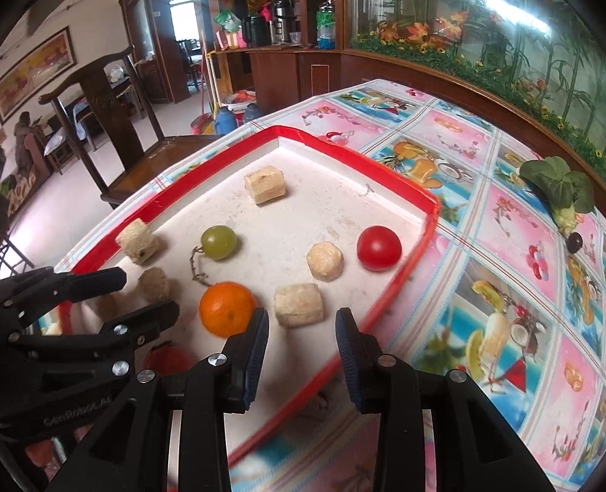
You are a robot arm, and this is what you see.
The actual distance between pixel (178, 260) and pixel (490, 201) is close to 0.330 m.
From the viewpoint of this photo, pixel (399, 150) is 0.273 m away.
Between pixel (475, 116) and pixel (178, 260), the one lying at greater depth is pixel (475, 116).
